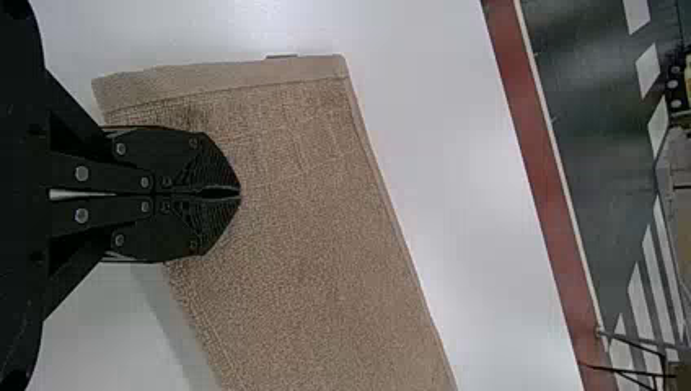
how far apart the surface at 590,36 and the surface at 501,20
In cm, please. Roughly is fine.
179 cm.
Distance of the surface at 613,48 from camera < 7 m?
Yep.
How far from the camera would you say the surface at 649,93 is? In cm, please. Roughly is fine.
466 cm.
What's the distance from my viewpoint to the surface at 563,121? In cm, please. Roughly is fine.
266 cm.
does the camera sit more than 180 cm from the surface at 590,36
Yep.
